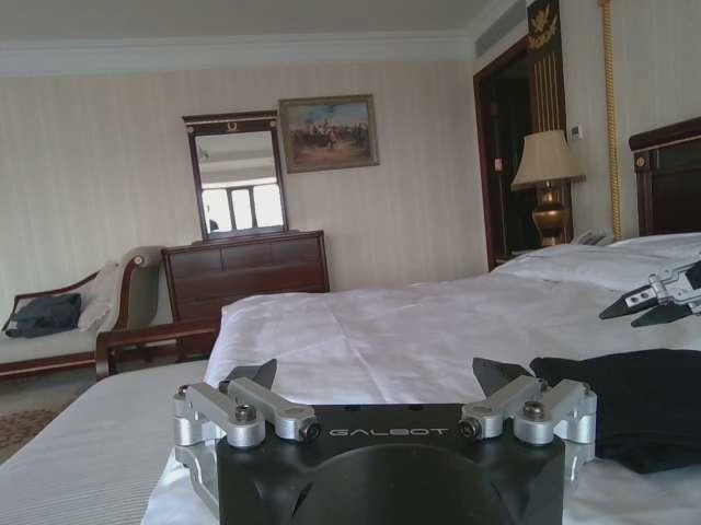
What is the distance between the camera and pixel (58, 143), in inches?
approximately 129.4 inches
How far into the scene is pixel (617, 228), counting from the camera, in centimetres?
approximately 246.0 centimetres
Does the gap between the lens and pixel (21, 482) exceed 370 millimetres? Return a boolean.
true
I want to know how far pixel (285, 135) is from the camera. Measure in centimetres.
approximately 360.0 centimetres
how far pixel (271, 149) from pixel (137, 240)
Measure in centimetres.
approximately 130.1 centimetres
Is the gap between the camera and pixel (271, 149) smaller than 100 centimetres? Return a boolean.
false
